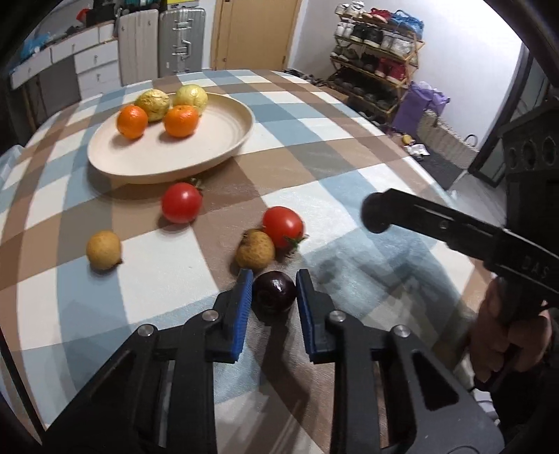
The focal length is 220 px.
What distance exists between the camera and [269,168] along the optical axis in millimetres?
216

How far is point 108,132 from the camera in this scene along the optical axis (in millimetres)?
196

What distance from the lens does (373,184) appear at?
0.235 m

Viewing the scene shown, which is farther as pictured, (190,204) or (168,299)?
(190,204)

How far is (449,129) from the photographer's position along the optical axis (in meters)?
0.721

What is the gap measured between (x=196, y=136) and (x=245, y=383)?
0.245m

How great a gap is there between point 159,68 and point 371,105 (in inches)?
63.41

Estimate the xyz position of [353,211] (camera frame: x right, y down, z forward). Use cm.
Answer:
(7.7, -0.7, 19.8)

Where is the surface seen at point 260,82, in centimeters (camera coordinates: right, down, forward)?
(-3.0, -30.5, 41.4)

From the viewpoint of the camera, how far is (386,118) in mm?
1283

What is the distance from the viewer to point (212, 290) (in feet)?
0.426

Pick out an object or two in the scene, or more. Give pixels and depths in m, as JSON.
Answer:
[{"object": "plate", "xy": [223, 153], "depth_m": 0.174}, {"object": "checked cloth", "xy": [349, 147], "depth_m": 0.282}, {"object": "dark plum", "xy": [274, 291], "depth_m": 0.116}]

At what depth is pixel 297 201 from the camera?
7.57 inches

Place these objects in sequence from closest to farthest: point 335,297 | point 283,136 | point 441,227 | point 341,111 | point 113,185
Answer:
point 441,227, point 335,297, point 113,185, point 283,136, point 341,111

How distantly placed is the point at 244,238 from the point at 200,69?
1.779m

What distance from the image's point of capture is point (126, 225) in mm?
145

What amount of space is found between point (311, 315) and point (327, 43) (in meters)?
2.435

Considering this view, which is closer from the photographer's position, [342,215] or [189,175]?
[189,175]
